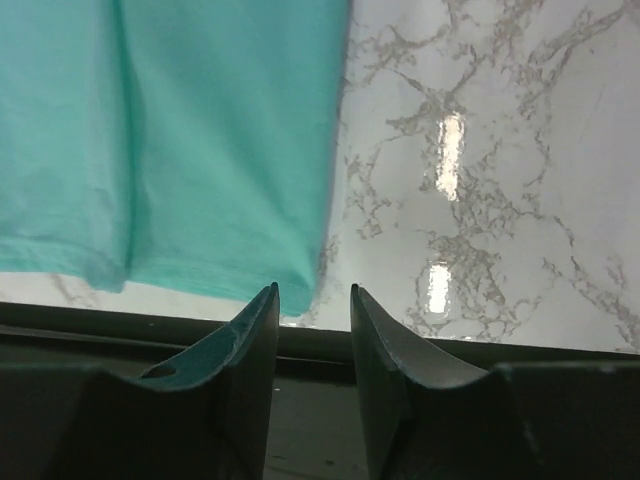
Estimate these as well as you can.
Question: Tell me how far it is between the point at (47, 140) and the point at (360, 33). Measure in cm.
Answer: 17.9

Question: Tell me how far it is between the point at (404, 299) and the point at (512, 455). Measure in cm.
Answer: 17.4

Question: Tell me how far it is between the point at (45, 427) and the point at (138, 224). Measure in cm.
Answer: 19.4

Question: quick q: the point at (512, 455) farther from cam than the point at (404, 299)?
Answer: No.

